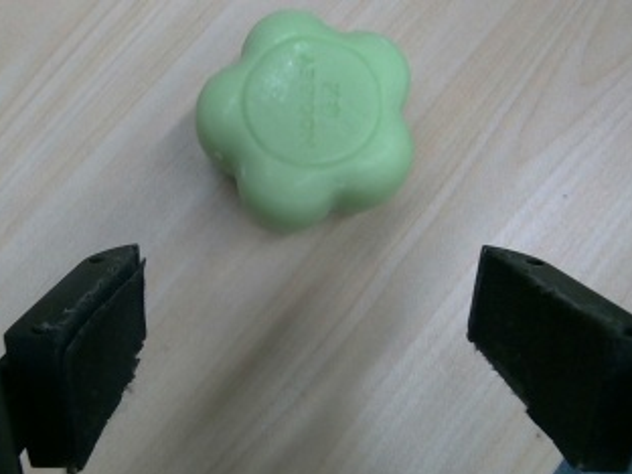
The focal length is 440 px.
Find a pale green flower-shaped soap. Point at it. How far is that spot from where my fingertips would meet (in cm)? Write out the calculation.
Where the fingertips would meet: at (307, 272), depth ≈ 11.4 cm
Pale green flower-shaped soap: at (302, 132), depth ≈ 11.9 cm
Forward = object depth − fingertip depth = 11.9 − 11.4 = 0.5 cm
Right of the fingertips ≈ -0.1 cm
Down from the fingertips ≈ -3.7 cm
Straight-line distance = √(forward² + right² + down²) = √(0.5² + (-0.1)² + (-3.7)²) = 3.7 cm
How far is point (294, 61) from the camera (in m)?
0.12
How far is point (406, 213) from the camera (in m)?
0.15
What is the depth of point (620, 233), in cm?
15.1
